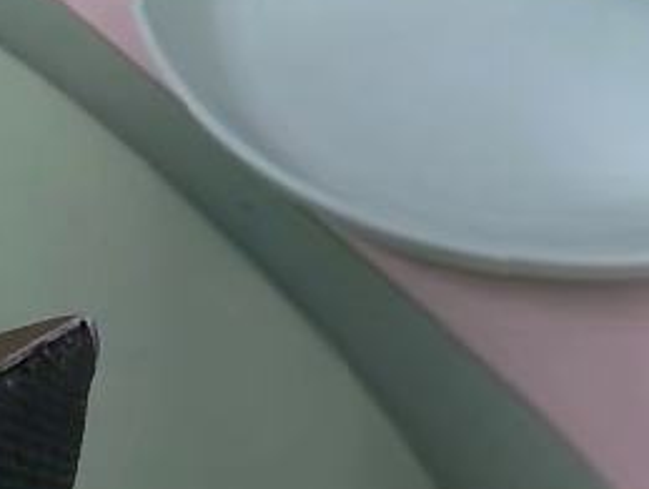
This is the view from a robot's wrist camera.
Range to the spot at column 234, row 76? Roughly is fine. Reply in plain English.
From where the picture was taken, the spot at column 234, row 76 is about 23 centimetres away.

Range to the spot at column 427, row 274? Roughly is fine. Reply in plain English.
From where the picture was taken, the spot at column 427, row 274 is about 20 centimetres away.

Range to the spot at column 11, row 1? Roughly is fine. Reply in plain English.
From where the picture was taken, the spot at column 11, row 1 is about 25 centimetres away.

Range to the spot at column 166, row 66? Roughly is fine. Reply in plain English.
From where the picture was taken, the spot at column 166, row 66 is about 21 centimetres away.

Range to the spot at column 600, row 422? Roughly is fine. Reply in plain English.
From where the picture was taken, the spot at column 600, row 422 is about 18 centimetres away.

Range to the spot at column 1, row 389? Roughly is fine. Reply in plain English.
From where the picture was taken, the spot at column 1, row 389 is about 8 centimetres away.

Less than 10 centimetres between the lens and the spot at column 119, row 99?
No

